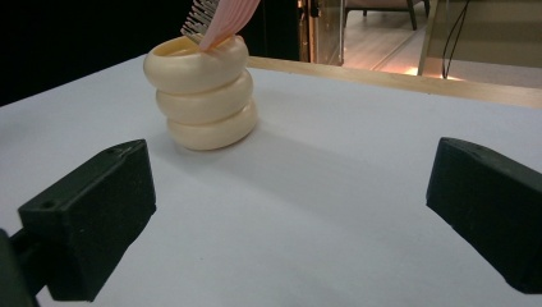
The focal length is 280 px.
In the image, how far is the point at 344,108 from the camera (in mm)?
335

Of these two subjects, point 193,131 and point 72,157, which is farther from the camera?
point 72,157

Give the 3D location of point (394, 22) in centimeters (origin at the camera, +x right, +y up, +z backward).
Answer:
(144.2, 152.6, -321.9)

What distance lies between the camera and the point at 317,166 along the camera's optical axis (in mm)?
253

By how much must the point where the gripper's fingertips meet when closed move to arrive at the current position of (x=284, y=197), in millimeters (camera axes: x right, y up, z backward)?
(2, -30, -115)

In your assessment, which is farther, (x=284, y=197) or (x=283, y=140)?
(x=283, y=140)

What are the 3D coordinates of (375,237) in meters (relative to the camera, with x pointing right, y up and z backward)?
(0.071, -0.057, -0.188)

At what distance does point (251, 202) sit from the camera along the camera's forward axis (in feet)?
0.748

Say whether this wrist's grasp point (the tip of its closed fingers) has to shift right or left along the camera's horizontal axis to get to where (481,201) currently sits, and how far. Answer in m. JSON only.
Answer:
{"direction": "right", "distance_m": 0.047}

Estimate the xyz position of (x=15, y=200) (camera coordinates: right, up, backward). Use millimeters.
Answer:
(-247, -46, -268)

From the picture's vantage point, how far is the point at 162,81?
0.250m

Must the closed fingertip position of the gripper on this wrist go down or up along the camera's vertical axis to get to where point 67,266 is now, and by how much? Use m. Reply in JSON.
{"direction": "down", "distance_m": 0.017}

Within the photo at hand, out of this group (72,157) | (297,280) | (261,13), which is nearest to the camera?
(297,280)

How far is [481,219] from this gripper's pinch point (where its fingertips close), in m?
0.062

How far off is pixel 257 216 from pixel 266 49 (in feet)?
4.642

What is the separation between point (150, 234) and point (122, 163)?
0.160 meters

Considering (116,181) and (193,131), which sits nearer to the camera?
(116,181)

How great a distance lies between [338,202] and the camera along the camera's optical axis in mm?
216

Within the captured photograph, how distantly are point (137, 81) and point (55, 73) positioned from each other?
826mm

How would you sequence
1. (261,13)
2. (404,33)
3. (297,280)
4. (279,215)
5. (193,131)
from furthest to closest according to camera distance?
(404,33) → (261,13) → (193,131) → (279,215) → (297,280)

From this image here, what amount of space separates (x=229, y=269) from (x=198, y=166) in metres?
0.120

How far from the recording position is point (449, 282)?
6.20 inches

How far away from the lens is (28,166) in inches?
12.32

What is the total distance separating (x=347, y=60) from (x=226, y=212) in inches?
96.49

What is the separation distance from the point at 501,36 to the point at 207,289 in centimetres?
144.8

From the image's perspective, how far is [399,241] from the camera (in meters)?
0.183

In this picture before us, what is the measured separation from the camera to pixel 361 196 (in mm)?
218
